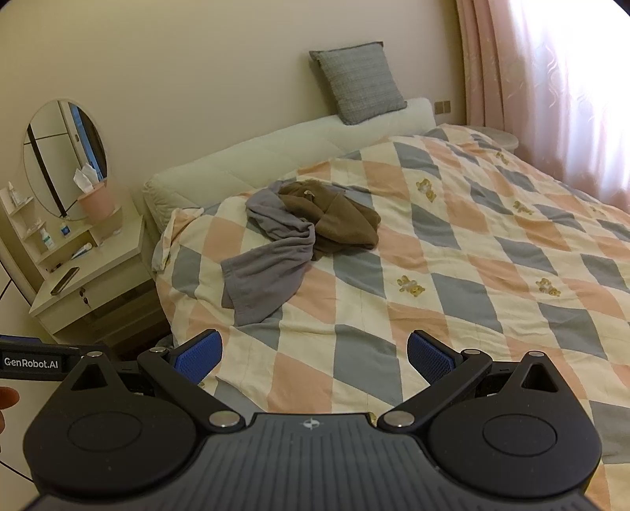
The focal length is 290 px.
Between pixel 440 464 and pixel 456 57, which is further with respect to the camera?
pixel 456 57

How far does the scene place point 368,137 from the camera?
4.017 ft

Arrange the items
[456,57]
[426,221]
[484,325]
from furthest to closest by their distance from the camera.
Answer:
1. [456,57]
2. [426,221]
3. [484,325]

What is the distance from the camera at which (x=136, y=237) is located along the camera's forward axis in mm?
929

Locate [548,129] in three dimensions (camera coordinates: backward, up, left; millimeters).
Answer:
(-1193, 841, -1383)

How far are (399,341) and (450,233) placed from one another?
0.399 metres

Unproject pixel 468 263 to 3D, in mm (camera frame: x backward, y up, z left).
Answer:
(-665, 18, -381)

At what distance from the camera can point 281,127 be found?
1.224m

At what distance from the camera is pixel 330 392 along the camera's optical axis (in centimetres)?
47.6

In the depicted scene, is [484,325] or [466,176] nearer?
[484,325]

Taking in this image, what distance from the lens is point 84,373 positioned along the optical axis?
67mm

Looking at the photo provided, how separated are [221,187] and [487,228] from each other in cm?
91.0

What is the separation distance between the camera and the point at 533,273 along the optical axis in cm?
59.2

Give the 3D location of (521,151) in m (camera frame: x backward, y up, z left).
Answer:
(-1.375, 0.731, -1.263)

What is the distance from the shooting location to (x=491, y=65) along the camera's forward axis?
1.274 meters

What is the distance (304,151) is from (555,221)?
97.2cm

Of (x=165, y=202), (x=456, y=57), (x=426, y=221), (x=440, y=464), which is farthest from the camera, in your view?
(x=456, y=57)

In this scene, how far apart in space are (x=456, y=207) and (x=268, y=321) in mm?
629

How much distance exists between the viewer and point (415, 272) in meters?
0.677

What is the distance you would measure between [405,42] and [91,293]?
196.1 cm

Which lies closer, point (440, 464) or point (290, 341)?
point (440, 464)

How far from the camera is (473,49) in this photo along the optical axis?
50.71 inches

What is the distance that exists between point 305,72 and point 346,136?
0.382 metres
